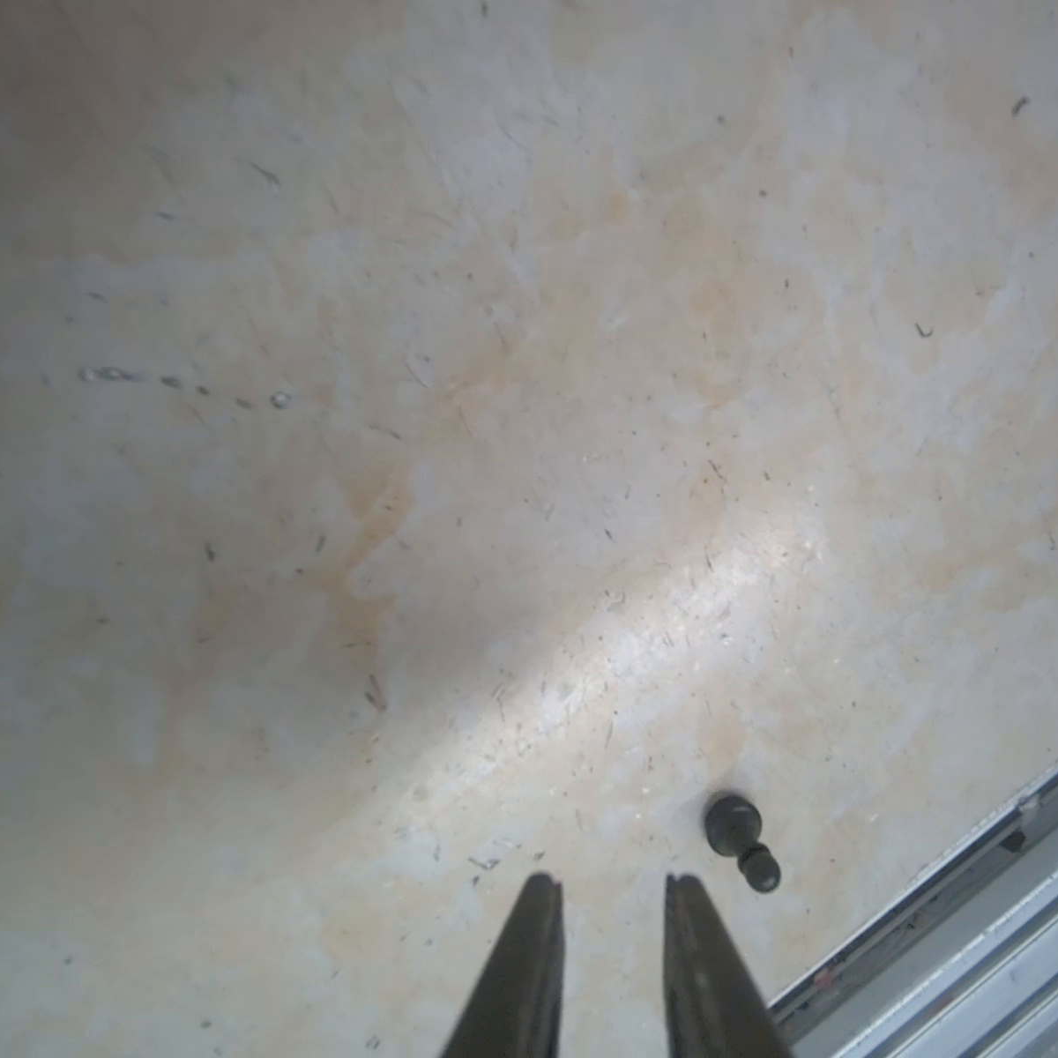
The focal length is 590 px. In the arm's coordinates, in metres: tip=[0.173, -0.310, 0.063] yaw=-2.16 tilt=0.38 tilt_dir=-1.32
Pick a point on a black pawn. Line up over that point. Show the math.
Black pawn: pixel (731, 817)
Going straight down, the gripper lands at: (537, 737)
Offset right in the image ≈ 0.050 m
Offset up in the image ≈ -0.026 m
Image right, in the arm's axes = (cos(yaw), sin(yaw)) = (cos(-2.16), sin(-2.16)) = (-0.556, -0.831)
Image up, in the arm's axes = (-sin(yaw), cos(yaw)) = (0.831, -0.556)
Move = offset right × image right + offset up × image up = 0.050 × (-0.556, -0.831) + (-0.026) × (0.831, -0.556) = (-0.049, -0.027) m
New position = tip + move = (0.173, -0.310) + (-0.049, -0.027) = (0.124, -0.337) m
Distance to move = √((-0.049)² + (-0.027)²) = 0.056 m
Lined up before the move (within 0.02 m)? 0.056 ≥ 0.02, so no
